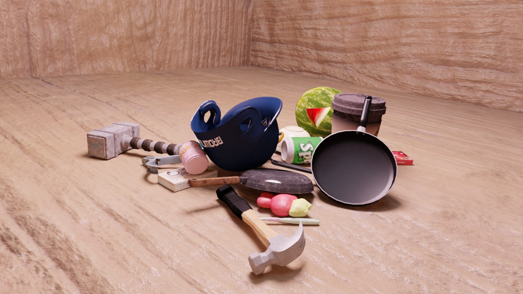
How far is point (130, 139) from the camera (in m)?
1.15
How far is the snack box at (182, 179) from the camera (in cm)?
104.6
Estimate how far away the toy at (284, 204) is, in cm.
90.6
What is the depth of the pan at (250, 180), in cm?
96.2
